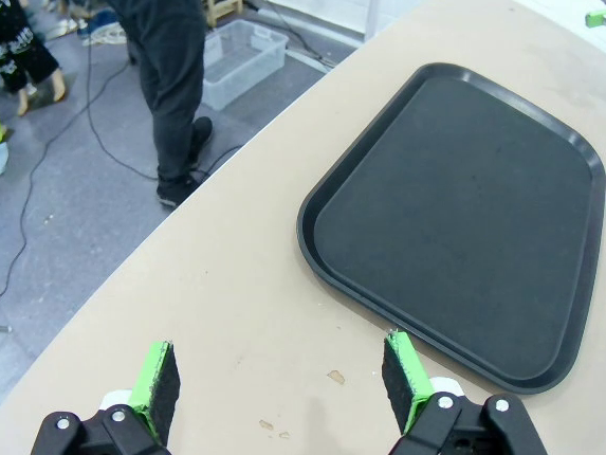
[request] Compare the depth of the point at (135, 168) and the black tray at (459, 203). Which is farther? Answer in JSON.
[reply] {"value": "point at (135, 168)"}
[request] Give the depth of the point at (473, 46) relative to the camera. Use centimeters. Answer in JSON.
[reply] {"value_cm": 50.0}
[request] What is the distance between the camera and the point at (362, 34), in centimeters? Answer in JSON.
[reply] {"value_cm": 177.6}
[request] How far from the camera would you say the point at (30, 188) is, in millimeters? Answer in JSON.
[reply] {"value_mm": 1386}
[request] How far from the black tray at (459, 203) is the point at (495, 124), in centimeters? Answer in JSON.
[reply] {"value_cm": 13.7}
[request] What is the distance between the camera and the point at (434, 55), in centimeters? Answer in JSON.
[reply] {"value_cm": 47.0}
